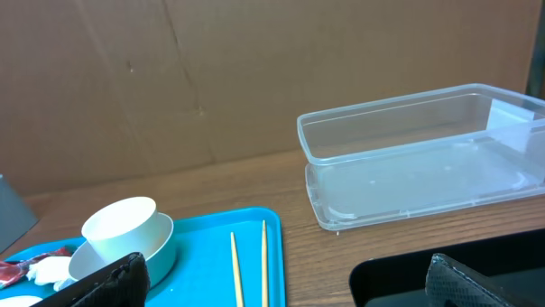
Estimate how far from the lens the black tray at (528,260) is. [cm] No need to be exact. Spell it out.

Twenty-eight centimetres.

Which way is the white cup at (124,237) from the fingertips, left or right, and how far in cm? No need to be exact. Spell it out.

Seventeen centimetres to the left.

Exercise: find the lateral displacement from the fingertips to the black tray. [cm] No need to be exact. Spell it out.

Twenty-three centimetres to the right.

